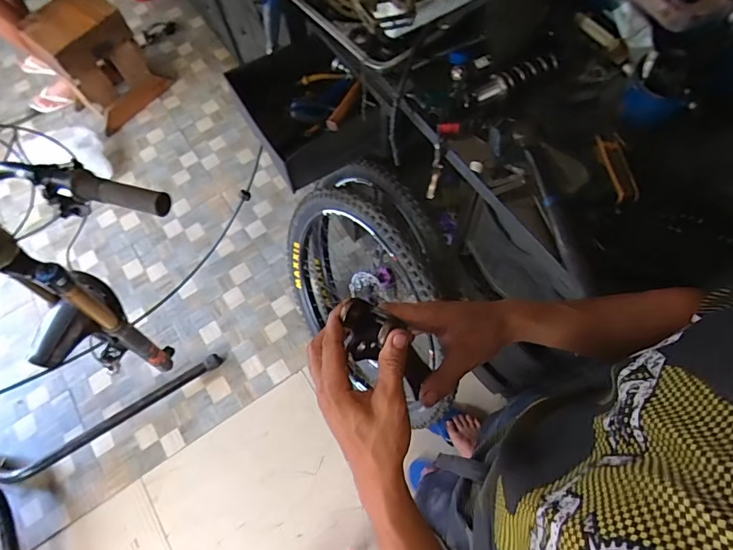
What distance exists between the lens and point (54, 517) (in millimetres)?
1362

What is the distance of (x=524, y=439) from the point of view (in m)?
0.429

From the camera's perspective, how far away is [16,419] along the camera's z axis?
1.477 metres

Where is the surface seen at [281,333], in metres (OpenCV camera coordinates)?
(-0.300, 0.206, 1.543)

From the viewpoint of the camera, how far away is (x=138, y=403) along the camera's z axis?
139.0cm

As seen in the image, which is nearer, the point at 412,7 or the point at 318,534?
the point at 412,7

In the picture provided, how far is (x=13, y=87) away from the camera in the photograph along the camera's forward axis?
2091mm

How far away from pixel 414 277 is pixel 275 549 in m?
0.944

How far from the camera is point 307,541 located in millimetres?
1292

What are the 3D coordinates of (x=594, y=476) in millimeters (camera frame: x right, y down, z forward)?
(139, 123, 269)

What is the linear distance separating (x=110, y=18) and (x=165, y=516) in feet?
5.870

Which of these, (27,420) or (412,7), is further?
(27,420)

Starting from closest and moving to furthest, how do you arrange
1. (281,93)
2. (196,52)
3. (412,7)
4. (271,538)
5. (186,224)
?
(412,7) → (281,93) → (271,538) → (186,224) → (196,52)

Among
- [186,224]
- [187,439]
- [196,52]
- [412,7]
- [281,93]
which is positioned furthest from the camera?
[196,52]

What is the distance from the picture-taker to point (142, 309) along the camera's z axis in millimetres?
1596

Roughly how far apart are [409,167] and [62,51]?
4.873 feet

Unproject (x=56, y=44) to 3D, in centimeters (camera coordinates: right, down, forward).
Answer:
(-114.7, -85.2, 162.6)

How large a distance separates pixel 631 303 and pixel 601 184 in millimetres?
302

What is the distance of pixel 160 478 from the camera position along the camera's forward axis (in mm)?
1378

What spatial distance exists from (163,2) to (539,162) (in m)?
2.337

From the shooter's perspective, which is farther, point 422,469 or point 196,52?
point 196,52

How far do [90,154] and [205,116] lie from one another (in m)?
0.513

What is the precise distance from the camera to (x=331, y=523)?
1.312 m
